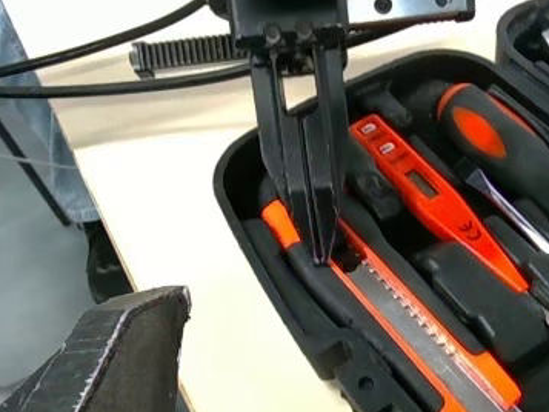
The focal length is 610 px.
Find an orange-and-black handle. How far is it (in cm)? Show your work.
Position in the image: (485, 129)
Opposite edges: (498, 185), (540, 140)
Size in pixels = sqrt((540 - 498)^2 + (185 - 140)^2) = 62 px
Actual size ≈ 2.4 cm
Distance = focal length * actual size / size in pixels = 610 * 2.4 / 62 = 23.6 cm
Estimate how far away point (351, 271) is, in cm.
22.4
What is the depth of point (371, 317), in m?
0.209
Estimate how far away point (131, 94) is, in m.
0.298
